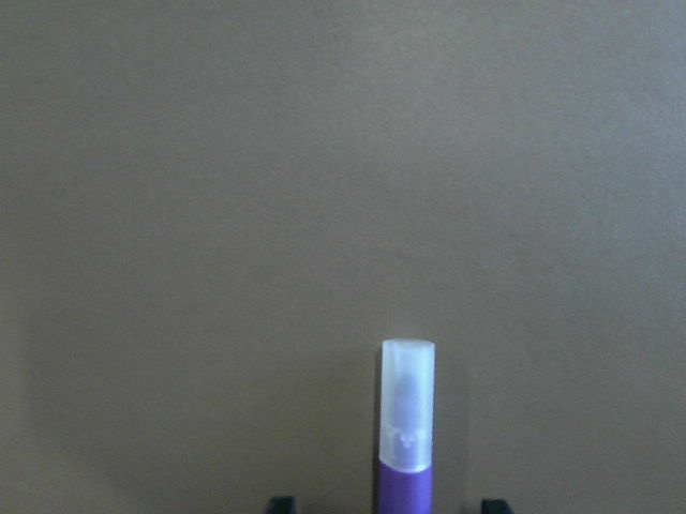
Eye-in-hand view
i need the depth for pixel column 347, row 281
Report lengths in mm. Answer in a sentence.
In this image, the depth of pixel column 347, row 281 is roughly 154 millimeters.
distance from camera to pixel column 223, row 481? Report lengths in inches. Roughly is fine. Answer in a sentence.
Pixel column 223, row 481 sits 6 inches from the camera.
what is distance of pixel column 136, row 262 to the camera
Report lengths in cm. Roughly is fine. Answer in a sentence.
In camera coordinates, pixel column 136, row 262 has a depth of 15 centimeters.
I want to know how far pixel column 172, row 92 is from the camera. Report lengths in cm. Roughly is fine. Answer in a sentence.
From where the picture was taken, pixel column 172, row 92 is about 15 centimeters away.
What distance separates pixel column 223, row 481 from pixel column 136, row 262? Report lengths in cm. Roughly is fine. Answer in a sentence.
The estimated distance from pixel column 136, row 262 to pixel column 223, row 481 is 7 centimeters.
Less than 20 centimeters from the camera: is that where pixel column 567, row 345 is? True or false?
True.
